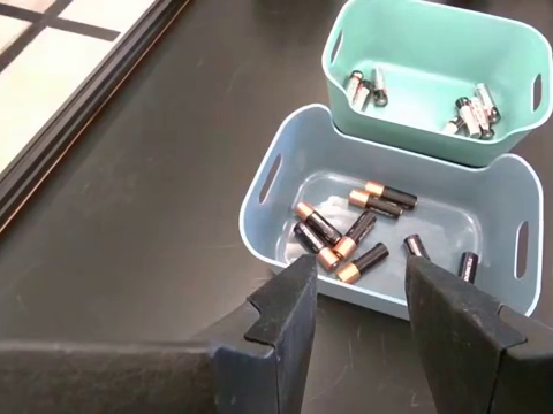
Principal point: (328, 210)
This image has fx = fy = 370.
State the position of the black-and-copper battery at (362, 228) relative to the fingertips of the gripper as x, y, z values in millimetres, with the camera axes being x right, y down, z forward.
(19, -4, 212)
